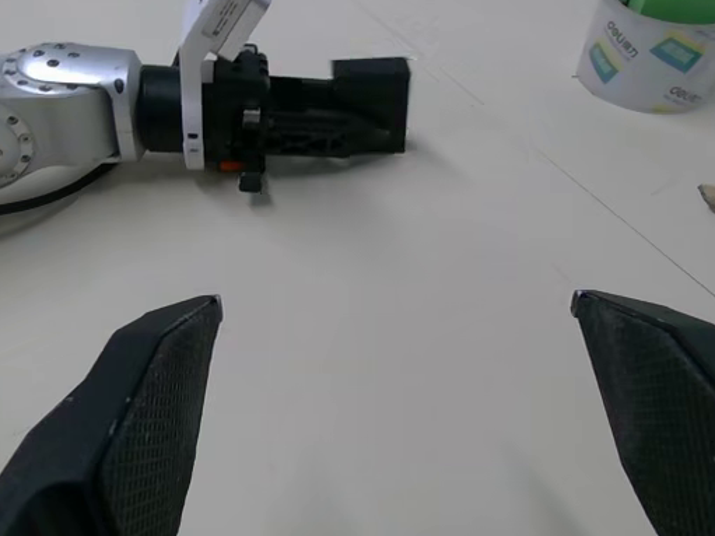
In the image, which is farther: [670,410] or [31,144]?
[31,144]

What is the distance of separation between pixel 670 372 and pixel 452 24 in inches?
18.77

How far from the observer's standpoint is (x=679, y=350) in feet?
0.241

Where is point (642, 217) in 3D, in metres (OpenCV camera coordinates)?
(0.165, -0.029, 0.321)

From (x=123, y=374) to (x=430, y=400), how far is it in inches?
7.12

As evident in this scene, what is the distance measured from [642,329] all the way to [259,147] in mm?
254

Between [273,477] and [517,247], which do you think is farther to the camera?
[517,247]

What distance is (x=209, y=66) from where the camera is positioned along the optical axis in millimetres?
279

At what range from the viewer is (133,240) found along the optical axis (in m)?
0.291

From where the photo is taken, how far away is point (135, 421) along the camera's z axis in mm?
64

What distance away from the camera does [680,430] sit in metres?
0.072

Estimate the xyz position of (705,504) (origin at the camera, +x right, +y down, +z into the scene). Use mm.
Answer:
(42, 29, 68)

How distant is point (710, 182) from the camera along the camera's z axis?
13.56 inches

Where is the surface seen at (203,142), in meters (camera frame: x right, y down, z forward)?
(-0.084, -0.069, 0.299)

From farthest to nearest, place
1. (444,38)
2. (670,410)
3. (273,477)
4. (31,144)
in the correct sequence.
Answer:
(444,38) → (31,144) → (273,477) → (670,410)

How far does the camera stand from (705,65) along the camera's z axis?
369 millimetres

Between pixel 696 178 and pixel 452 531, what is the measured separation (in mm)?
276

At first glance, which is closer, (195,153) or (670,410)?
(670,410)

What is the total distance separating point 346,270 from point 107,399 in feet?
0.725

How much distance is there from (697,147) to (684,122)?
0.029 m

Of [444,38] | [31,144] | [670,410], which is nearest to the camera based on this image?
[670,410]

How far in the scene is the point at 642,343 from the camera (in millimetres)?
82

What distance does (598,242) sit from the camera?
0.306 meters
